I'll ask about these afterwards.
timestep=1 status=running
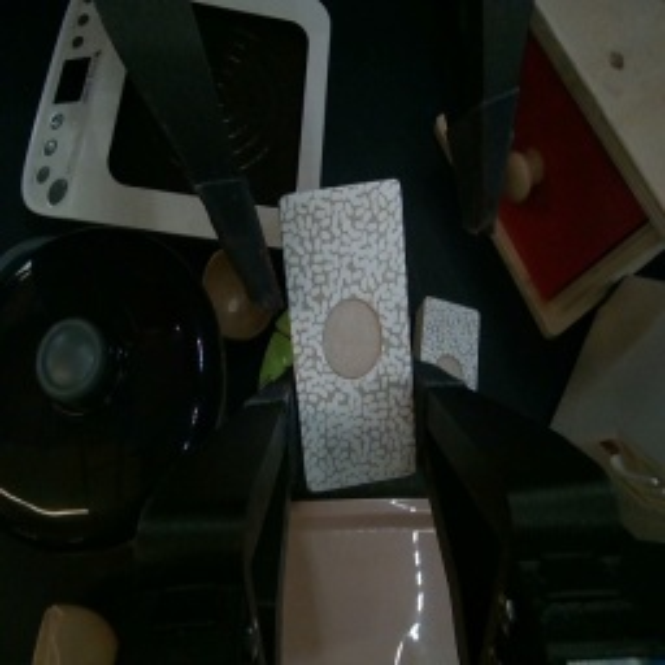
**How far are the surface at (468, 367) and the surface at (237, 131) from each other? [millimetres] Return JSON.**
{"value_mm": 181}

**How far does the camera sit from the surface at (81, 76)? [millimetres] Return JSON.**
{"value_mm": 244}

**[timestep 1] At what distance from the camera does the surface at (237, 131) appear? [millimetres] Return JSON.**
{"value_mm": 252}

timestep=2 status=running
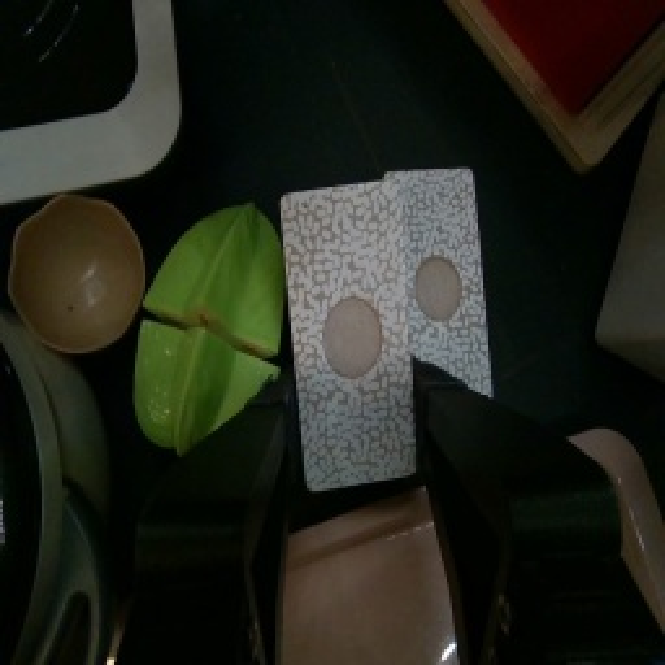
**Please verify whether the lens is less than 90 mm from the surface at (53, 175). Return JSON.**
{"value": false}

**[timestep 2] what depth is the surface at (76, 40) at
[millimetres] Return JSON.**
{"value_mm": 145}

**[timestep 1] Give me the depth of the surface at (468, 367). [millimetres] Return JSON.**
{"value_mm": 255}

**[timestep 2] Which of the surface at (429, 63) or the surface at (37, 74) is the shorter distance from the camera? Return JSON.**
{"value": "surface at (37, 74)"}

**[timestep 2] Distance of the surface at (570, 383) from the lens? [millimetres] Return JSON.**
{"value_mm": 175}

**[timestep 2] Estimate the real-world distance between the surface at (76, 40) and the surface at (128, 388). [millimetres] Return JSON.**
{"value_mm": 97}

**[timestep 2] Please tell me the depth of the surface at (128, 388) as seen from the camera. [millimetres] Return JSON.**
{"value_mm": 160}

